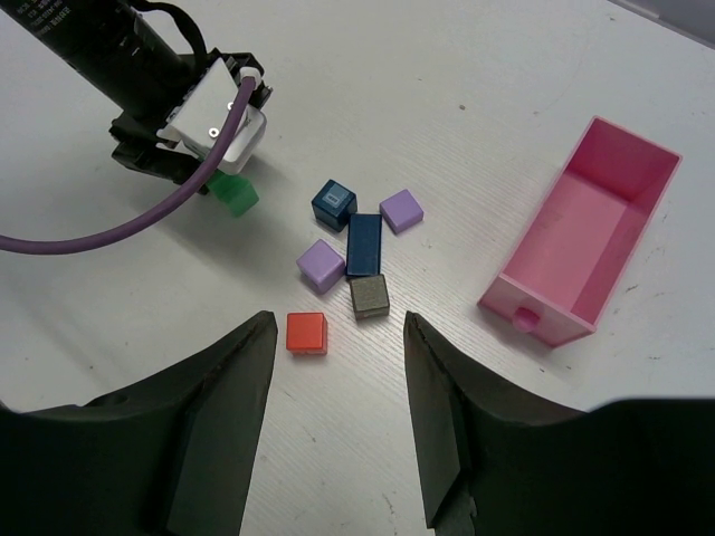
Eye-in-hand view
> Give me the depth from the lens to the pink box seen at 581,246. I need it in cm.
It's roughly 38.9 cm from the lens.
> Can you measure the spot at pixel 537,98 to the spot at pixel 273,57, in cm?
About 28.6 cm apart.
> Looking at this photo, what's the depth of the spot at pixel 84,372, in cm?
Around 37.3 cm.
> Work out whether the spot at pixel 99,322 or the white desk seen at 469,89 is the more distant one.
The white desk seen at 469,89, it's more distant.
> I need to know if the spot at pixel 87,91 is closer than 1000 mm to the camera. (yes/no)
yes
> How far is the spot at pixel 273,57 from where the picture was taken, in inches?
I'd estimate 18.8 in.
